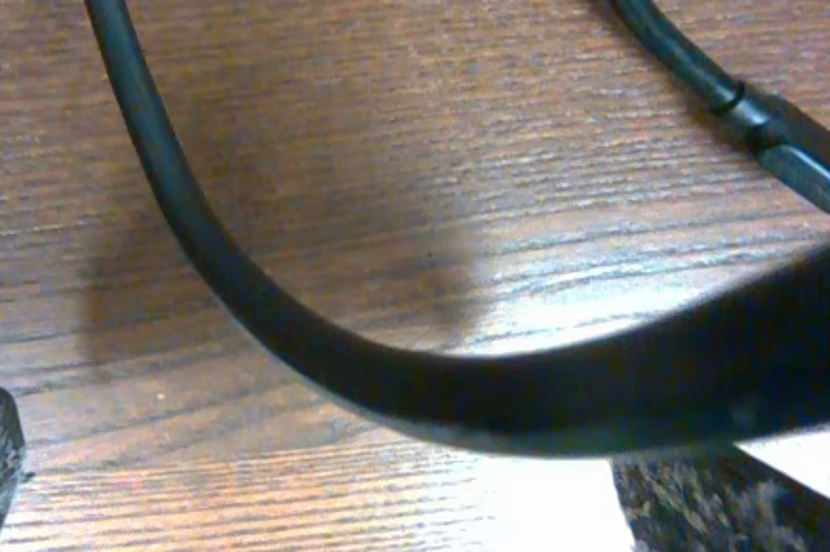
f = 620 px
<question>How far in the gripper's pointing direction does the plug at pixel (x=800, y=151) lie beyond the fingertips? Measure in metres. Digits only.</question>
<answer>0.038</answer>
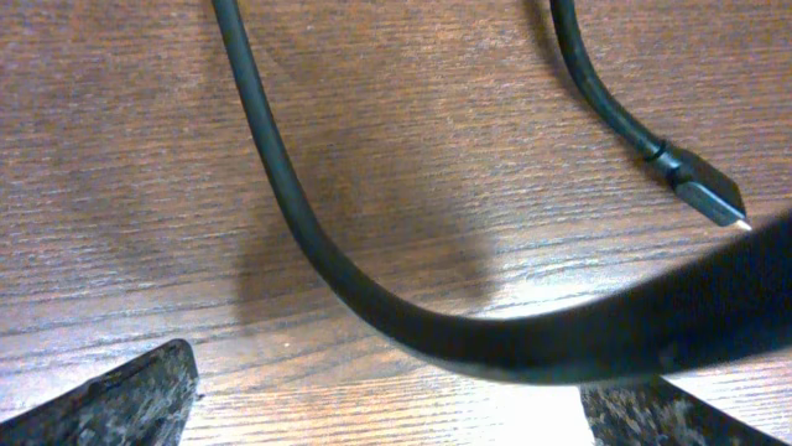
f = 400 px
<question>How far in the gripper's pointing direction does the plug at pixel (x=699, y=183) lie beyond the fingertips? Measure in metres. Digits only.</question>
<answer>0.038</answer>
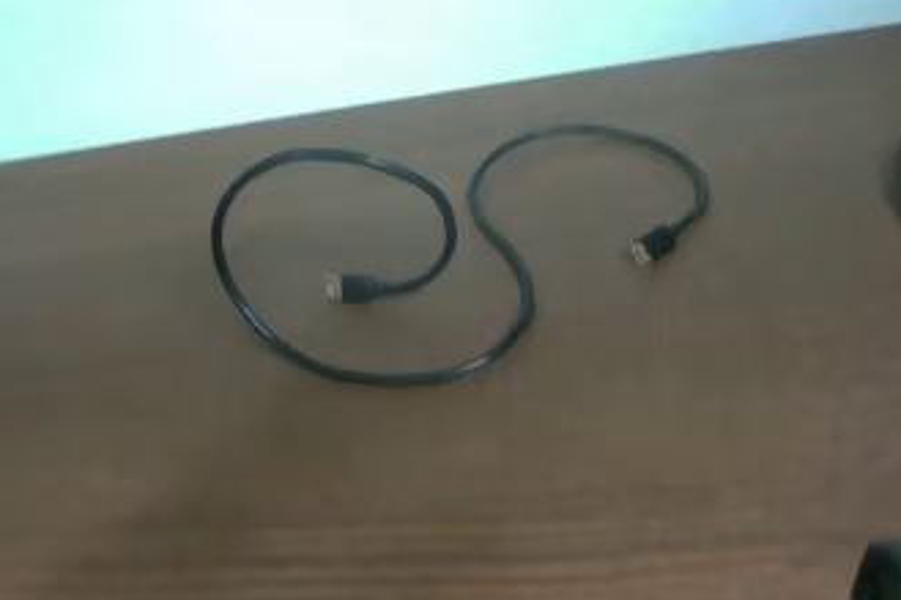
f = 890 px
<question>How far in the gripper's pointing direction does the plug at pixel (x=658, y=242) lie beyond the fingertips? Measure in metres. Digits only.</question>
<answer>0.376</answer>
